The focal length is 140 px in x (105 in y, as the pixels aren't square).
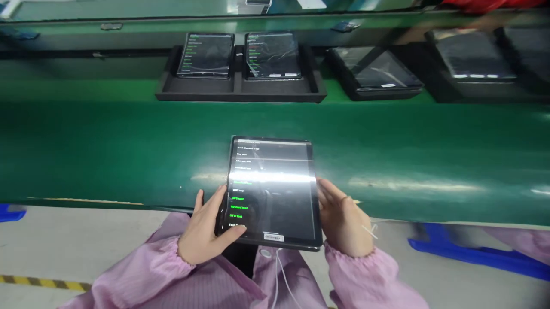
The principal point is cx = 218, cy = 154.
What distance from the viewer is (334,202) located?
0.755 ft

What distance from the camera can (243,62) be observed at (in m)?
0.405

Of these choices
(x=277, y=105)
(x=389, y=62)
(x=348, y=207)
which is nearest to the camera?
(x=348, y=207)

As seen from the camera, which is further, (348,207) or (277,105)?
(277,105)

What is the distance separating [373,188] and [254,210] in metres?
0.249

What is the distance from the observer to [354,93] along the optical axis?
35.0 cm

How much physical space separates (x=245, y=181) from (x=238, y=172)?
26 millimetres

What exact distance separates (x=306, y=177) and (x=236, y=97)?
29.4 cm

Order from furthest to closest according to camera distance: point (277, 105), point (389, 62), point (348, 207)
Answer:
point (389, 62) → point (277, 105) → point (348, 207)

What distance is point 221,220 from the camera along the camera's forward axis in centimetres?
23.2

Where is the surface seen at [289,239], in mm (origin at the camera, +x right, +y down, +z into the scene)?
(112, 179, 215)

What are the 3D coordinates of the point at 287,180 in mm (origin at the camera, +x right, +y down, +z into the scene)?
(125, 63, 247)

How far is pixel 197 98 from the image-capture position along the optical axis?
352 mm

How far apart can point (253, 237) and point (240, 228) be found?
0.059 meters

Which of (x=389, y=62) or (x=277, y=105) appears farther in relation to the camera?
(x=389, y=62)

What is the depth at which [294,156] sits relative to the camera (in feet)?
0.870

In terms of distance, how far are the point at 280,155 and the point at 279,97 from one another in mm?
213

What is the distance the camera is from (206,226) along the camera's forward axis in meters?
0.201

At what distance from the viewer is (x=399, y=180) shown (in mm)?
270

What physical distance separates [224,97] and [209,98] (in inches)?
1.52

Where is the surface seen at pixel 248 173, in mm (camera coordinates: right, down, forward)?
(57, 48, 257)

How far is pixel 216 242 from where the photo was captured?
18.8 cm
